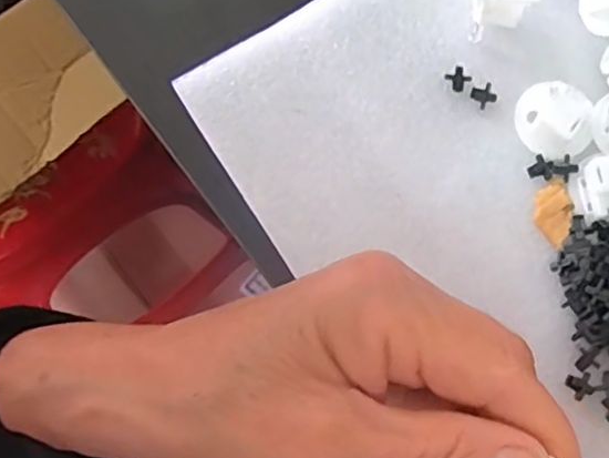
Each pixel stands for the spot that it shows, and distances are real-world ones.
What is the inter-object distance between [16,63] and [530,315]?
413 millimetres

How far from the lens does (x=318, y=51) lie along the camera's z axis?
0.29 meters

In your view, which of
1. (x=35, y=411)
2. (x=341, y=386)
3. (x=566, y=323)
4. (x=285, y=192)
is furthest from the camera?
(x=285, y=192)

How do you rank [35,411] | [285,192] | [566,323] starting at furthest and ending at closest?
[285,192] > [566,323] > [35,411]

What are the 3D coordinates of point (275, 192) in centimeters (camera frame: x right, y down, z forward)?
(-1.1, -1.5, 27.6)

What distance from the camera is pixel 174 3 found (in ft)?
1.06

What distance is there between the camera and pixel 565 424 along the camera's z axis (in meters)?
0.17

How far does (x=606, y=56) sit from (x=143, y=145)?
17.94 inches

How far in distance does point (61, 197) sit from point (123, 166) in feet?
0.21

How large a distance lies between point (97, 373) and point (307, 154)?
4.92 inches

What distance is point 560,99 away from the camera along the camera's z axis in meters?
0.26

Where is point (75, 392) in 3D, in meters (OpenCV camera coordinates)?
(-0.061, 0.045, 0.191)

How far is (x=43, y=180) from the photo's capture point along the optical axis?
641mm

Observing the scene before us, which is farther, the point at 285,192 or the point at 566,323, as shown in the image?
the point at 285,192

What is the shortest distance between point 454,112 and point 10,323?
0.589ft

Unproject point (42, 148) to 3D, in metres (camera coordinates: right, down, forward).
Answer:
(-0.184, -0.057, 0.510)

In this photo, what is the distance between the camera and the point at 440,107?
276 millimetres

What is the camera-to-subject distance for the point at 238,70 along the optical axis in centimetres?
28.8

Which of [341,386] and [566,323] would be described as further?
[566,323]

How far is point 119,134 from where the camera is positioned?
635 mm

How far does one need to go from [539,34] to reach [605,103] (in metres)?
0.04

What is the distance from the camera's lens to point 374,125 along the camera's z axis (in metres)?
0.28

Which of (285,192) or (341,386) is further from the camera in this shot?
(285,192)
